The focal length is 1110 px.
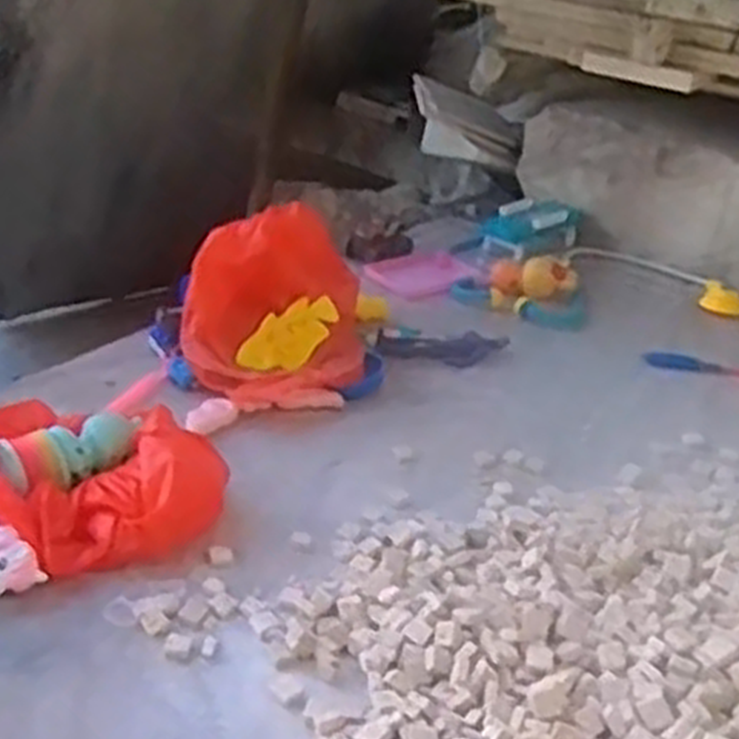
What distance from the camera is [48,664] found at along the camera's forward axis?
2.242 feet

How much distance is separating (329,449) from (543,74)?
0.761 meters

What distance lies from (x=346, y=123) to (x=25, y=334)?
733 millimetres

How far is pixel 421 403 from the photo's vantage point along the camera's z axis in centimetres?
99.9

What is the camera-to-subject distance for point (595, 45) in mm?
1211

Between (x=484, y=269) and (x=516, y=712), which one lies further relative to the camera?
(x=484, y=269)

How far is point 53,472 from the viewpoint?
0.788 m

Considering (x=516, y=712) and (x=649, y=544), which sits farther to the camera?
(x=649, y=544)

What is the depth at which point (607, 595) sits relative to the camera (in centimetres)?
73.2

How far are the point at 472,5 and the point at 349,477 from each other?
28.25 inches

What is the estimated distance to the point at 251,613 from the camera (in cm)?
72.6

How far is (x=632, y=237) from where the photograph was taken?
1326 mm

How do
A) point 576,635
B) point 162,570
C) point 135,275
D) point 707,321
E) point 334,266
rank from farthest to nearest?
point 135,275, point 707,321, point 334,266, point 162,570, point 576,635

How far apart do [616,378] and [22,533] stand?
57.1cm

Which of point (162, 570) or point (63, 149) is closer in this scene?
point (162, 570)

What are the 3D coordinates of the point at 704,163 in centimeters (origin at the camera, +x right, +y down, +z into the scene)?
(37.1, -23.0, 126.7)

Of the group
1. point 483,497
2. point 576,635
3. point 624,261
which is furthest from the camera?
point 624,261

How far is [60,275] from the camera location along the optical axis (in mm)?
1935

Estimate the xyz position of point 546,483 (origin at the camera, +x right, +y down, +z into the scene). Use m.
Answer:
(0.137, 0.089, 0.888)

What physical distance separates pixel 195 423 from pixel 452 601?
0.304m

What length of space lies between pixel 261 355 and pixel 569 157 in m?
0.523

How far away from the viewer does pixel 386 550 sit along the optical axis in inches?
31.07

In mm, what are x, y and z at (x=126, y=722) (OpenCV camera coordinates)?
(-143, 208, 648)
